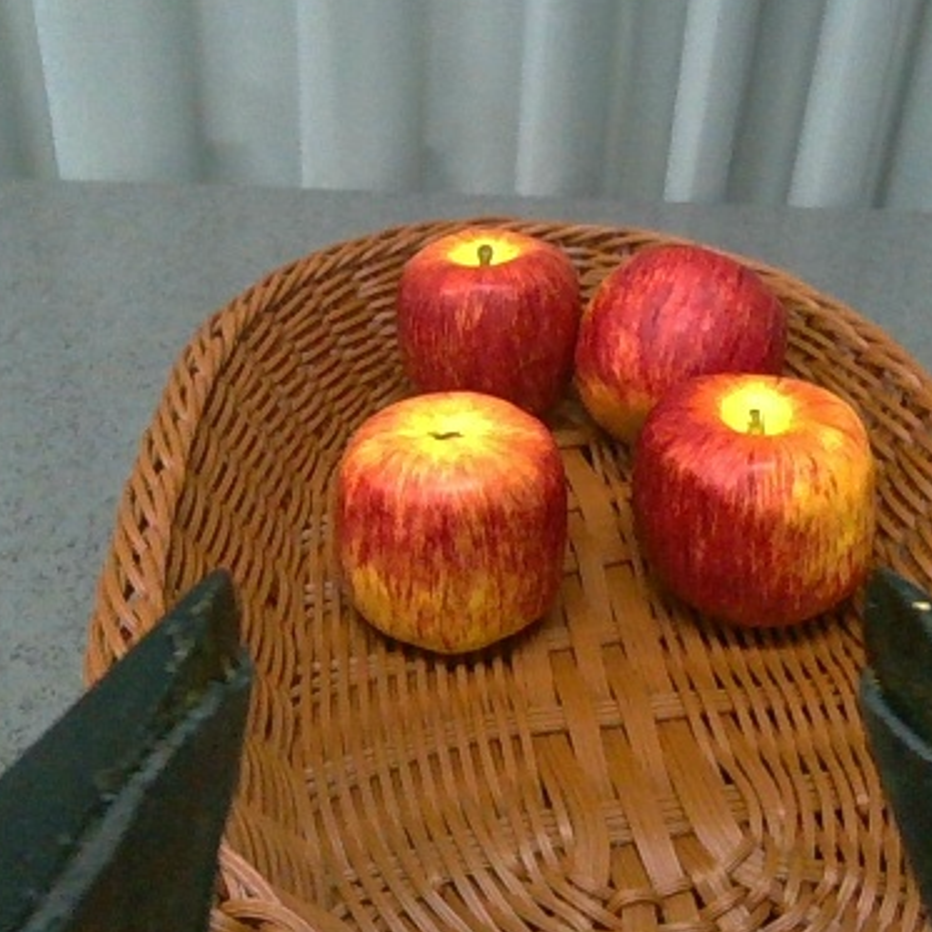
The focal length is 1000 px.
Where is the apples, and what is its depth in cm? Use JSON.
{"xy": [448, 518], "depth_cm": 25.0}
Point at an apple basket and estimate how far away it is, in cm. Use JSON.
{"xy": [643, 763], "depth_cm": 25.3}
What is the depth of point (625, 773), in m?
0.250
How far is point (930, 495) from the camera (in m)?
0.289
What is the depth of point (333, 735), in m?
0.256
